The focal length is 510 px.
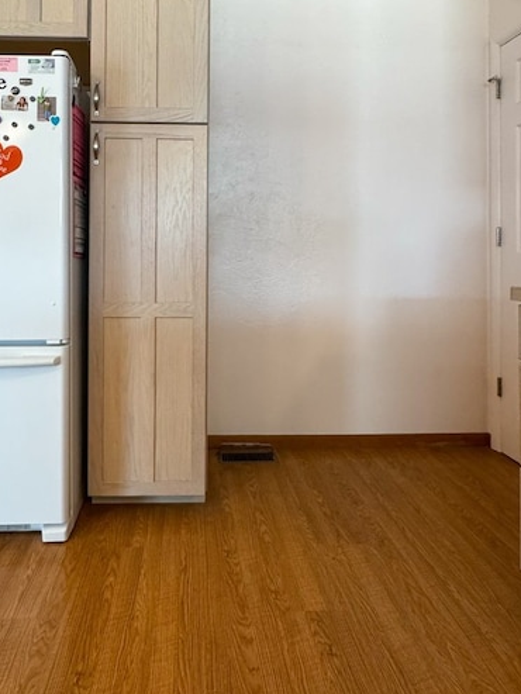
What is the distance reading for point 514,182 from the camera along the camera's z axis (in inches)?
95.5

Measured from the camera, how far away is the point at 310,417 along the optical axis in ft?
8.84

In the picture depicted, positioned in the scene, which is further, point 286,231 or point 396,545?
point 286,231

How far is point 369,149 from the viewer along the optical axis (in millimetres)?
2510

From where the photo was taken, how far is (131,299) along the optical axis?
183 cm

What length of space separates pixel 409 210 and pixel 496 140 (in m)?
0.53

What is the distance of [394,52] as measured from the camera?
2438 millimetres

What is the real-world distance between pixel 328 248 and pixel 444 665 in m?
1.69

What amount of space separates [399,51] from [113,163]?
1642mm

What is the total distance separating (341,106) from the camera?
245cm

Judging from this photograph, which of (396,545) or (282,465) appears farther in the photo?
(282,465)

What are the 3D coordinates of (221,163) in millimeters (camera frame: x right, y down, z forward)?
(-193, -910, 2410)

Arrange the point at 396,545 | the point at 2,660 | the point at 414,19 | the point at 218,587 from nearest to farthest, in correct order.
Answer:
the point at 2,660
the point at 218,587
the point at 396,545
the point at 414,19

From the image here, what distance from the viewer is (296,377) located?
264 cm

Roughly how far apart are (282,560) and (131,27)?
187cm

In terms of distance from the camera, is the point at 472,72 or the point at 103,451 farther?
the point at 472,72

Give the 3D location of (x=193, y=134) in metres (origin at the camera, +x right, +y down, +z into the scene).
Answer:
(-0.24, -0.78, 1.75)

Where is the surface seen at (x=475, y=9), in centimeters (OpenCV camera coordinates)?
(108, -170, 245)

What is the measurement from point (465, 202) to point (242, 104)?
122cm

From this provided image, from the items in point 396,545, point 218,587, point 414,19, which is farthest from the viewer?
point 414,19

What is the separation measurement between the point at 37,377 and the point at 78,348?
0.70 feet

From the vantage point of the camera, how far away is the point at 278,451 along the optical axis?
105 inches

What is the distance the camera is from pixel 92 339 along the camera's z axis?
1.83m
